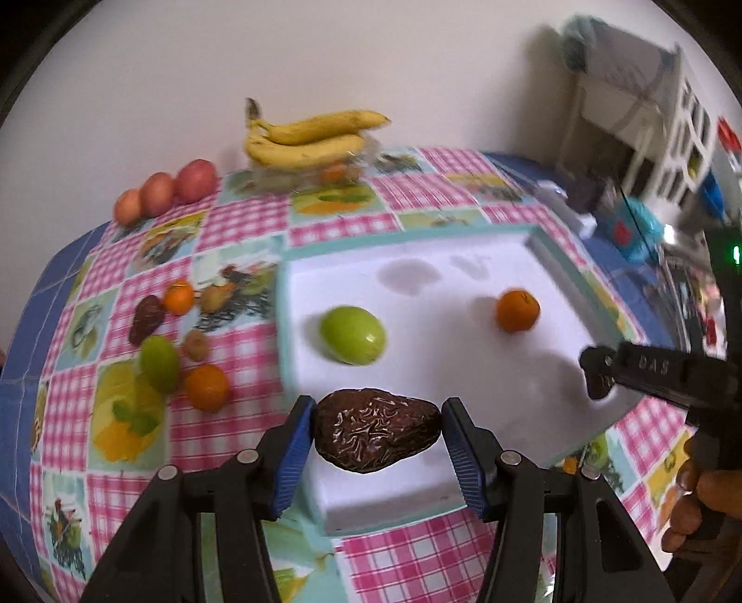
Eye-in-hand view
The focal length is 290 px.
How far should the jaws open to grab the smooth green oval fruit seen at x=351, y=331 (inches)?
1.5 in

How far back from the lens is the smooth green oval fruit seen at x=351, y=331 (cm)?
18.9 cm

